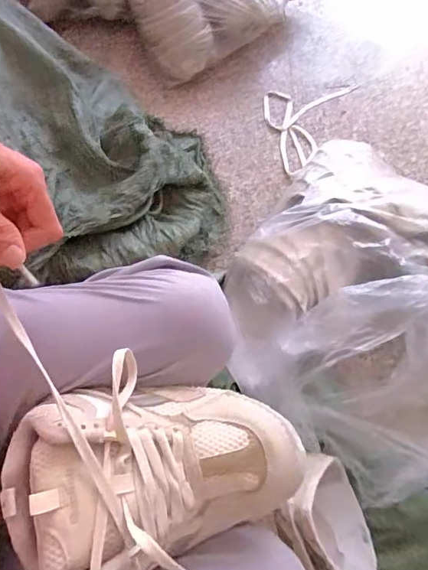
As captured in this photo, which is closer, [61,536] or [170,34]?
[61,536]

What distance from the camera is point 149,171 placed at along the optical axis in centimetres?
77.8

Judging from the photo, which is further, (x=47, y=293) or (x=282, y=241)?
(x=282, y=241)

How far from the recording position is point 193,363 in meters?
0.39

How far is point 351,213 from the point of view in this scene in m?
0.71

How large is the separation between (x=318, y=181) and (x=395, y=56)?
22.83 inches

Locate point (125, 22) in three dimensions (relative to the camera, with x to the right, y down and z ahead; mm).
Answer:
(-224, -667, 956)

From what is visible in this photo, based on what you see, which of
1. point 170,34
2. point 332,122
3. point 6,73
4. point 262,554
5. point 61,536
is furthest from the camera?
point 332,122

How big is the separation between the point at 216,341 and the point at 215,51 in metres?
0.82

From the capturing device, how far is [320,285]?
748 mm

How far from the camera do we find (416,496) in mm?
758

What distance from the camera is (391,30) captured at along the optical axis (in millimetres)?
1172

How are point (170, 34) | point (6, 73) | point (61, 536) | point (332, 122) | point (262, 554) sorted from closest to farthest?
point (61, 536) → point (262, 554) → point (6, 73) → point (170, 34) → point (332, 122)

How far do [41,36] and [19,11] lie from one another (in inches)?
2.64

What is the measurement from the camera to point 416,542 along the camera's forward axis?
2.581 ft

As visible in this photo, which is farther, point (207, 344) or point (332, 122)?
point (332, 122)

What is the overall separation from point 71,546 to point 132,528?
1.53 inches

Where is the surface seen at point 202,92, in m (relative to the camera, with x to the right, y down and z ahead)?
(-0.035, -0.480, 0.997)

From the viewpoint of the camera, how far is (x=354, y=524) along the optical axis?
2.521 feet

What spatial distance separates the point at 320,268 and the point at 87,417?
0.51 m

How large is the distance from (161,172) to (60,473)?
2.006 feet

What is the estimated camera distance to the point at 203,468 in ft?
1.12

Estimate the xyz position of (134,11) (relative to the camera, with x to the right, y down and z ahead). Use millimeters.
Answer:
(-186, -644, 887)
